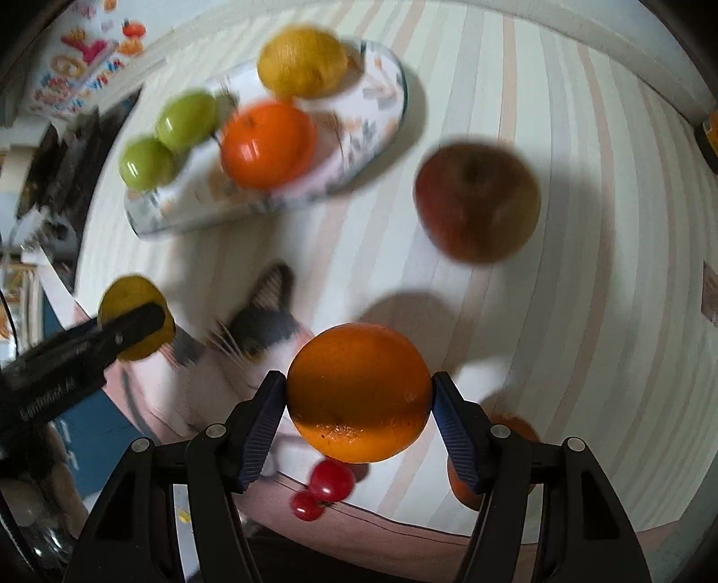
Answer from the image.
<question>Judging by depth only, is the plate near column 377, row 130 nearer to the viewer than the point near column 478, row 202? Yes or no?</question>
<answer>No.</answer>
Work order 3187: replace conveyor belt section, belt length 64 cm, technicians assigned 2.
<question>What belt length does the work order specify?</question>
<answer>64 cm</answer>
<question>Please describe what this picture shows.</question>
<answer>A black gripper holds a round orange fruit above a striped cloth printed with a cat, with more fruit on and around a decorated plate.</answer>
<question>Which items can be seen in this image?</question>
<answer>The image shows a black gripper, an orange round fruit, several other fruits, a patterned plate, and a striped tablecloth with a cat picture on it.</answer>
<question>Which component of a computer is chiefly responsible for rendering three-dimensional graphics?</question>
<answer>The graphics processing unit</answer>
